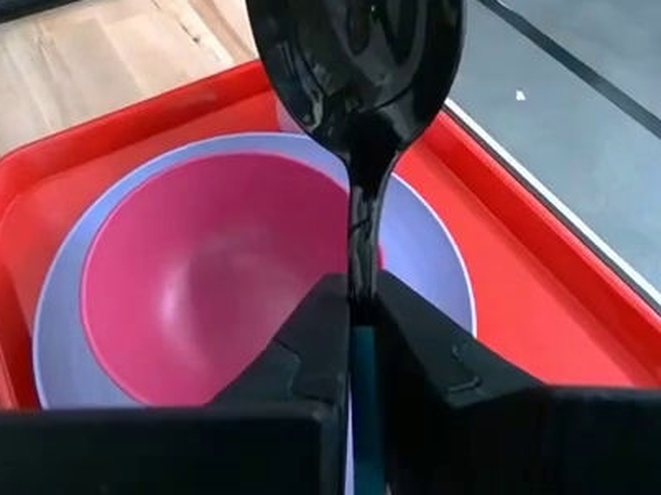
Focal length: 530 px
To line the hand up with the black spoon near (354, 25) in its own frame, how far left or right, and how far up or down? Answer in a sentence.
The in-plane displacement from the gripper axis to the black spoon near (354, 25) amounts to 0.1 centimeters to the left and 5.1 centimeters up.

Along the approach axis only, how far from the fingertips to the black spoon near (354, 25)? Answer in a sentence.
In the gripper's forward direction, the gap from the tips to the black spoon near (354, 25) measures 0.8 centimeters.

